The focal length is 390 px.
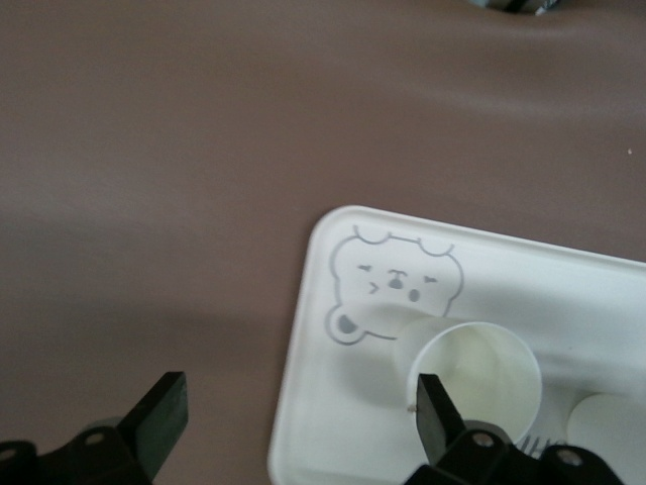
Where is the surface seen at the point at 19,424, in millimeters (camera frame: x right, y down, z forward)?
(-222, 129, 281)

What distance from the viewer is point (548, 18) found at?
314mm

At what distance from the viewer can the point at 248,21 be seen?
0.30 meters

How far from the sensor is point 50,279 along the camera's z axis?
285 millimetres

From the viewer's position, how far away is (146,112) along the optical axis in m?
0.29

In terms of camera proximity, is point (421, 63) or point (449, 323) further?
point (421, 63)

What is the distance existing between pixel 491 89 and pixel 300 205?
0.18 m

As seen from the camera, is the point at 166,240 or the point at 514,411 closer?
the point at 514,411

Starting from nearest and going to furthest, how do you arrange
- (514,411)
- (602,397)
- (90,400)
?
1. (514,411)
2. (90,400)
3. (602,397)

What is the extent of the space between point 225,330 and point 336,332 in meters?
0.08

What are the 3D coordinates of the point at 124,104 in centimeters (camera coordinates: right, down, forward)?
(-15.2, -10.7, 29.2)

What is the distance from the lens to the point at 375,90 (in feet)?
1.00

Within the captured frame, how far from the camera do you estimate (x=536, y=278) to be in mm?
305

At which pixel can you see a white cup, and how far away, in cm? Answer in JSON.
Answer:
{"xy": [475, 380], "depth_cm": 29.7}

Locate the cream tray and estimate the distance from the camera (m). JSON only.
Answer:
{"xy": [333, 404], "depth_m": 0.292}

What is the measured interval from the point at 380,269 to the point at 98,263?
210 mm

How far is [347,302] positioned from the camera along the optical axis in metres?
0.29

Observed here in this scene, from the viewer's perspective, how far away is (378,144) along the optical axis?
0.30m

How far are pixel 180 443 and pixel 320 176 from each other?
225 mm
